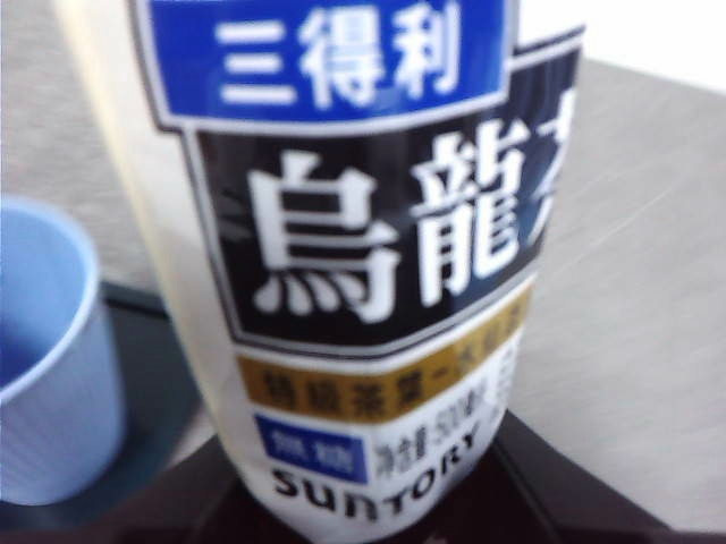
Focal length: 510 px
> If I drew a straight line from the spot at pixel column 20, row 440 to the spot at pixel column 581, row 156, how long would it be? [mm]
They're about 419 mm apart.
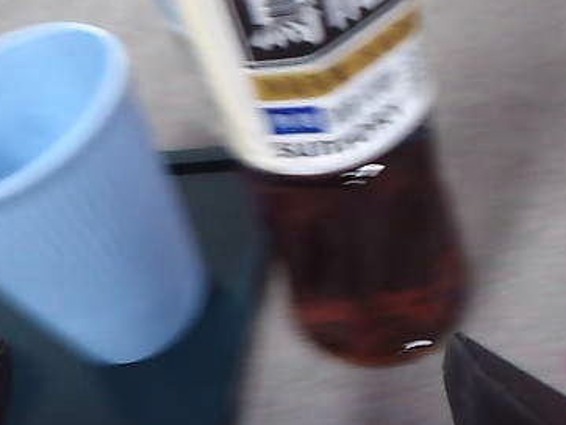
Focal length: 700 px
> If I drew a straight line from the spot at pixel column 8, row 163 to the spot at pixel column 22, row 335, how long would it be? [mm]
They're about 73 mm apart.
